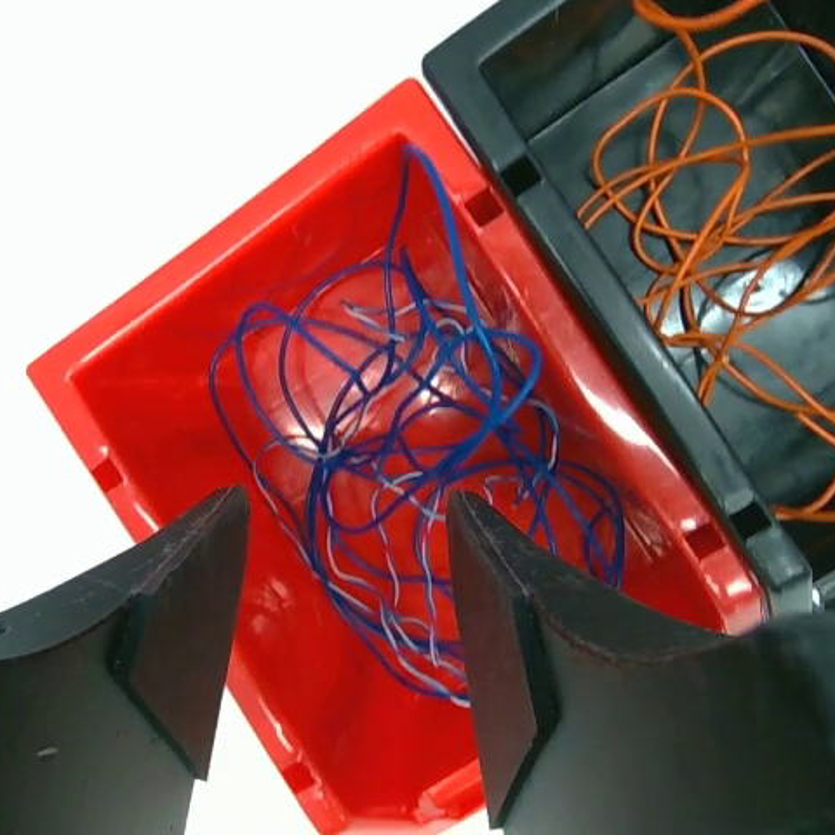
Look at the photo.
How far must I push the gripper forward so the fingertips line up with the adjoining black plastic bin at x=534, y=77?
Approx. 9cm.
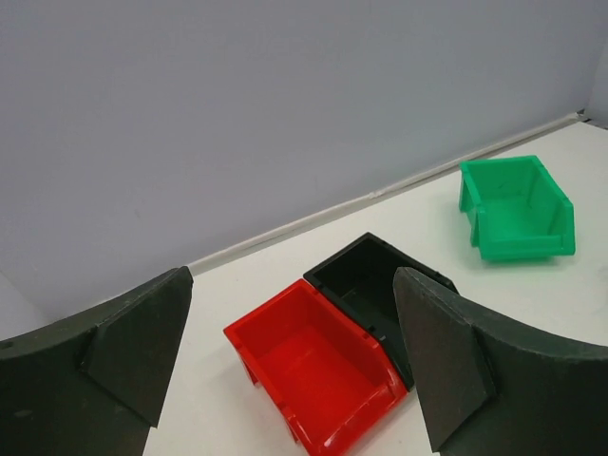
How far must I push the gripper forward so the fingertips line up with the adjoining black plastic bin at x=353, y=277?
Approx. 21cm.
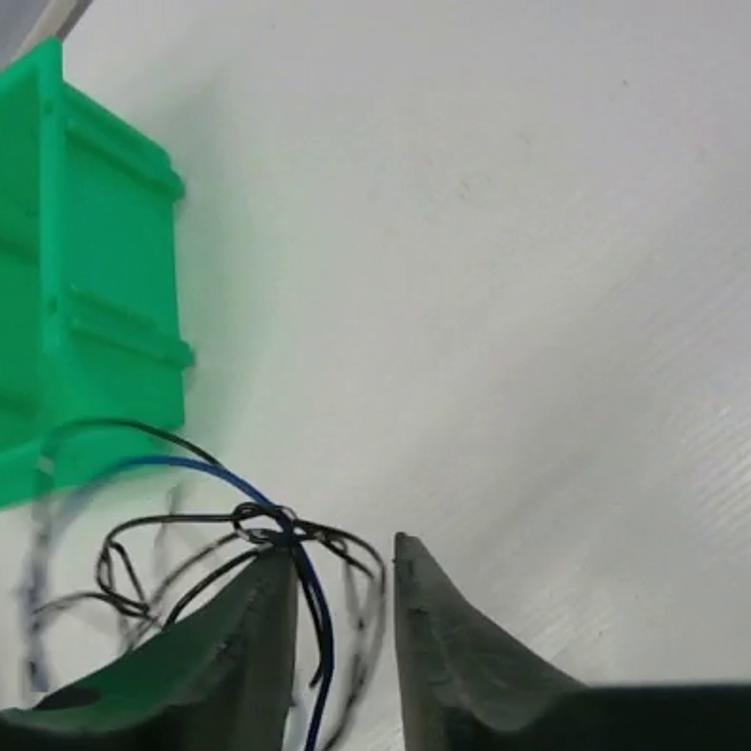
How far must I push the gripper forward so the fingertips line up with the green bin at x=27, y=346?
Approx. 22cm.
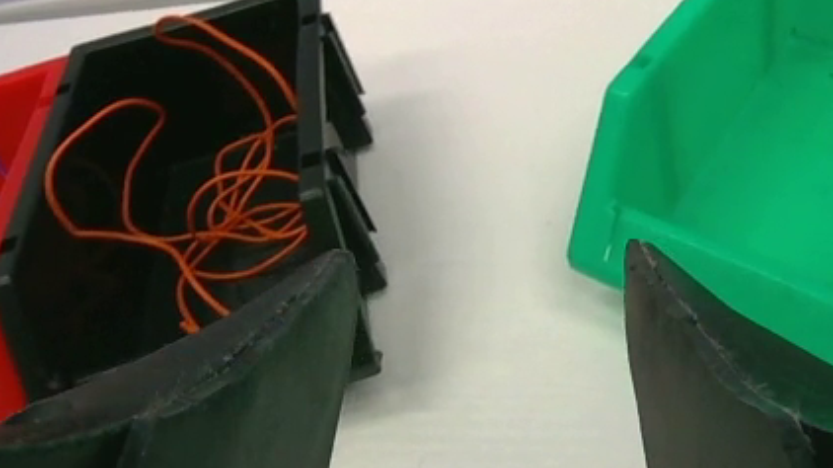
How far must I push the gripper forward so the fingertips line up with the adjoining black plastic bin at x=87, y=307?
Approx. 7cm.
